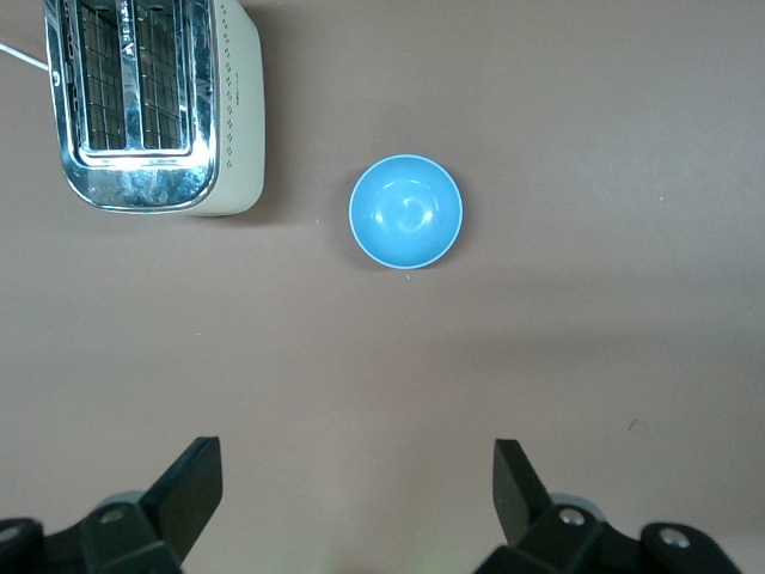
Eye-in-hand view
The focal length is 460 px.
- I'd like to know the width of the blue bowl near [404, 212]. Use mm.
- roughly 138 millimeters
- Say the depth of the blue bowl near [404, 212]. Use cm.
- roughly 58.8 centimeters
